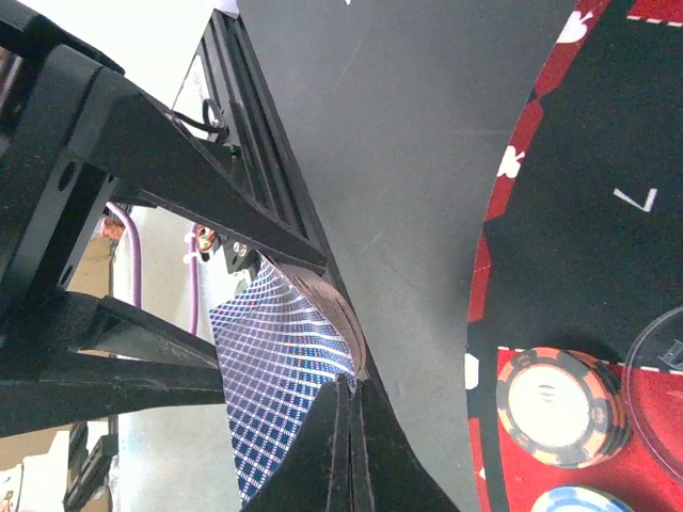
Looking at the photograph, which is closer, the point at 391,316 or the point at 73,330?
the point at 73,330

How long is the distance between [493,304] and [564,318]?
0.101ft

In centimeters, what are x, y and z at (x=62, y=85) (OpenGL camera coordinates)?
(-5.7, 3.6, -8.6)

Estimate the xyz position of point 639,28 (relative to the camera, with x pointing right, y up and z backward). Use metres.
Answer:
(0.113, 0.086, -0.154)

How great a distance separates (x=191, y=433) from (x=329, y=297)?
386 millimetres

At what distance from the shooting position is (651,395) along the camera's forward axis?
134mm

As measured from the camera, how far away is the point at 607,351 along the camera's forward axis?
147 mm

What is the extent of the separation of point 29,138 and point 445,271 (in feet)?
0.572

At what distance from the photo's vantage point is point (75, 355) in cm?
11.4

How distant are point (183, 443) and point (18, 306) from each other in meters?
0.387

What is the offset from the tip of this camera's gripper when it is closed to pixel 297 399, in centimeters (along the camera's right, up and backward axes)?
(-1.3, -0.3, -1.2)

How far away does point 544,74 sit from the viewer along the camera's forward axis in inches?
7.15

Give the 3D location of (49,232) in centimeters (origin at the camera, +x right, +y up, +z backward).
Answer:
(-7.3, 0.6, -10.5)

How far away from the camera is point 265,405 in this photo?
113mm

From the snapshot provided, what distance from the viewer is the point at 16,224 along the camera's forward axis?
90 mm

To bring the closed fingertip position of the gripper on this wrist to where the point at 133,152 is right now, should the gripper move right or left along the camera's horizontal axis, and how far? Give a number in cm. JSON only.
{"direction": "left", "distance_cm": 4.9}

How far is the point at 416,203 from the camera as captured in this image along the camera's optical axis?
232 mm

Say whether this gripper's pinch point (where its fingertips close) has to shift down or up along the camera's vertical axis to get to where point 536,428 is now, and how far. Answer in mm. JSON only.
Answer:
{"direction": "down", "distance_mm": 29}

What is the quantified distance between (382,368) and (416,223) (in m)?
0.083

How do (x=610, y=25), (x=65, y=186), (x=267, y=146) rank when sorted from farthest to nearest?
(x=267, y=146)
(x=610, y=25)
(x=65, y=186)

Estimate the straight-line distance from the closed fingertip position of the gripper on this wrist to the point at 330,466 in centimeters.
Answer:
3.4

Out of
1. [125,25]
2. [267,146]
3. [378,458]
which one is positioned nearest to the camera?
[378,458]

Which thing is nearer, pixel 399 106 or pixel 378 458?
pixel 378 458

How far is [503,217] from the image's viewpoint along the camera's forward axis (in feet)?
0.614

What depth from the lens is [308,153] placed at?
0.330 meters

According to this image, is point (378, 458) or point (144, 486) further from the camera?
point (144, 486)

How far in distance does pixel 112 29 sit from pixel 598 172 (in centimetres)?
63.6
